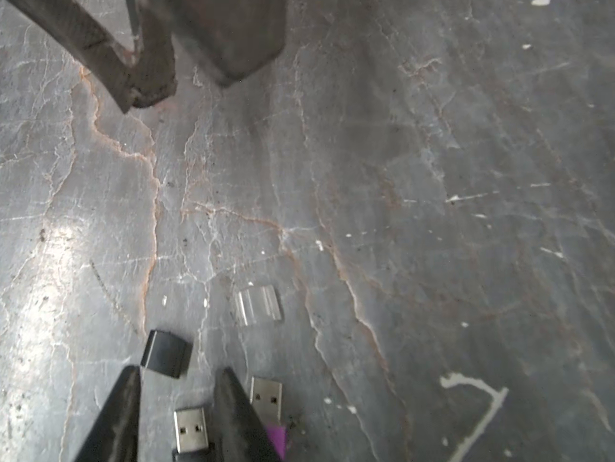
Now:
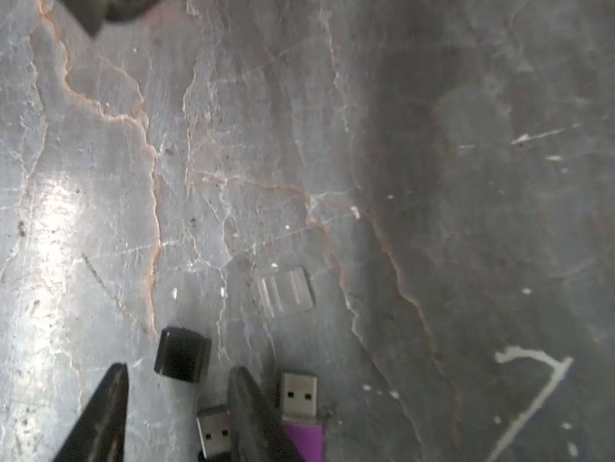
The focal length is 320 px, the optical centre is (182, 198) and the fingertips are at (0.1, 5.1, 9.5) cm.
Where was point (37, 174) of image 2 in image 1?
[61, 192]
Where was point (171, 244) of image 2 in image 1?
[165, 259]
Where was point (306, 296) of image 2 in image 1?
[276, 311]
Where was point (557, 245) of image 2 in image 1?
[487, 287]
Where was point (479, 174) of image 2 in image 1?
[420, 223]
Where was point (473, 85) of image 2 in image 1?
[413, 155]
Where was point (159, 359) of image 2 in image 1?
[145, 358]
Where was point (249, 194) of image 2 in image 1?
[233, 223]
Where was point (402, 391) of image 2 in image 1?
[359, 407]
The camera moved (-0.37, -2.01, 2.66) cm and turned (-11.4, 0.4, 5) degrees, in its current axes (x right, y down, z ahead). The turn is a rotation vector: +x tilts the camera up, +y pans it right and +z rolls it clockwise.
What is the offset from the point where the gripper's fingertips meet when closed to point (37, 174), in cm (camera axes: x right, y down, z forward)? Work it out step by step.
Match in image 1: (61, 192)
Lens distortion: small
Corrected for the turn = (61, 192) rotated by (11.4, -0.4, -5) degrees = (53, 138)
Shift in y = 138 − 174 = -36 px
Pixels from centre = 138 − 198 = -60 px
Depth = (focal length × move down − pixels from centre × move ahead) / shift = (320 × (-2.01) − (-60) × 2.66) / (-36) = (-643.2 − (-159.6)) / (-36) = -483.6 / (-36) = 13.4 cm
Right of the camera = (x − centre x) × depth / focal length = (37 − 182) × 13.4 / 320 = -6.1 cm
Down from the camera = (y − centre y) × depth / focal length = (174 − 198) × 13.4 / 320 = -1.0 cm
Offset = (right, down, depth) − fingertips = (-6.1, -1.0, 13.4) − (0.1, 5.1, 9.5) = (-6.2, -6.1, 3.9) cm
Would closing now pinch that exact spot? no
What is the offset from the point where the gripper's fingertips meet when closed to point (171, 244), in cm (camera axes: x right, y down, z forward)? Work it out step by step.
Match in image 1: (165, 259)
Lens distortion: small
Corrected for the turn = (165, 259) rotated by (11.4, -0.4, -5) degrees = (166, 196)
Shift in y = 196 − 244 = -48 px
Pixels from centre = 196 − 198 = -2 px
Depth = (focal length × move down − pixels from centre × move ahead) / shift = (320 × (-2.01) − (-2) × 2.66) / (-48) = (-643.2 − (-5.32)) / (-48) = -637.88 / (-48) = 13.3 cm
Right of the camera = (x − centre x) × depth / focal length = (171 − 182) × 13.3 / 320 = -0.5 cm
Down from the camera = (y − centre y) × depth / focal length = (244 − 198) × 13.3 / 320 = 1.9 cm
Offset = (right, down, depth) − fingertips = (-0.5, 1.9, 13.3) − (0.1, 5.1, 9.5) = (-0.6, -3.2, 3.8) cm
Would closing now pinch that exact spot? no
